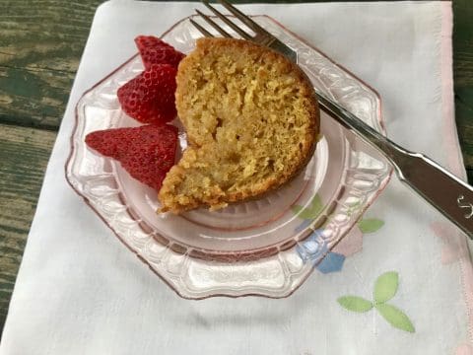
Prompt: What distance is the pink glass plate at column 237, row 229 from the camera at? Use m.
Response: 0.416m

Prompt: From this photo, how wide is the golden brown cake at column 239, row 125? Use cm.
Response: 6.8cm

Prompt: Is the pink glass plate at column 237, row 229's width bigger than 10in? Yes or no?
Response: no

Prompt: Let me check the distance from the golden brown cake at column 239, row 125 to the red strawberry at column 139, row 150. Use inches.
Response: 1.9in

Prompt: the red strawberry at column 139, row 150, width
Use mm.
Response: 24mm

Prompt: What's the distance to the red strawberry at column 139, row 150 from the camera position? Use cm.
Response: 40.8cm

